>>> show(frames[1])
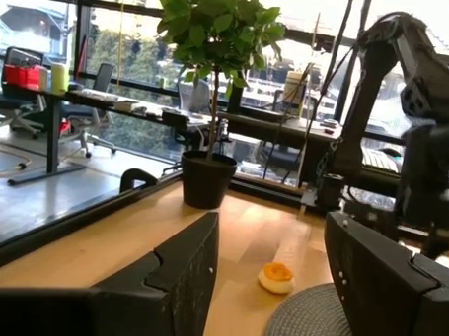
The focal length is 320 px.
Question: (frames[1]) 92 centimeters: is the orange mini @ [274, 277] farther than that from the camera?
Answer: Nope.

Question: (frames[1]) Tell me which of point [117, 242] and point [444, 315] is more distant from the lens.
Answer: Point [117, 242].

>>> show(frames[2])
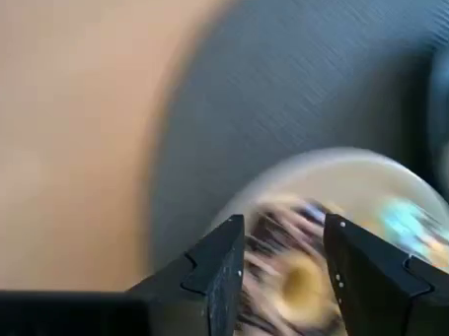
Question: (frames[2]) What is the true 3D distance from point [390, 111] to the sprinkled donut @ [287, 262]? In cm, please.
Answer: Looks like 14.4 centimeters.

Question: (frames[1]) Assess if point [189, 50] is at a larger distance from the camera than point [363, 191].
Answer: Nope.

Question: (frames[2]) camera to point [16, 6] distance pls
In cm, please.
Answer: Depth: 15.2 centimeters.

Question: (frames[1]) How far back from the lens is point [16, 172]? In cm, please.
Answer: 322.5 centimeters or so.

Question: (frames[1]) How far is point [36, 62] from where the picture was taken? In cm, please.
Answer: 284.9 centimeters or so.

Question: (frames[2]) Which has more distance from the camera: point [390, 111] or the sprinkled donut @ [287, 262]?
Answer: Farther: point [390, 111]

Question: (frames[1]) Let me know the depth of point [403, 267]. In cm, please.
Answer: Depth: 6.5 centimeters.

